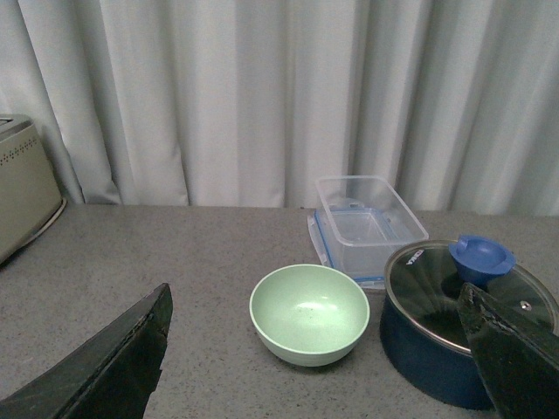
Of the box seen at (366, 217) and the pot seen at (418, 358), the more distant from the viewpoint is the box.
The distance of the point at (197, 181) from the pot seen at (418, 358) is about 0.486 m.
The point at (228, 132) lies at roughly 0.613 m from the camera.
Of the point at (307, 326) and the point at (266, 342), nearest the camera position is the point at (266, 342).
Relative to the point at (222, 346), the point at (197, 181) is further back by 0.259 m.
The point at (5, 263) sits 0.546 m from the camera.
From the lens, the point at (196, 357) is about 0.396 m away.
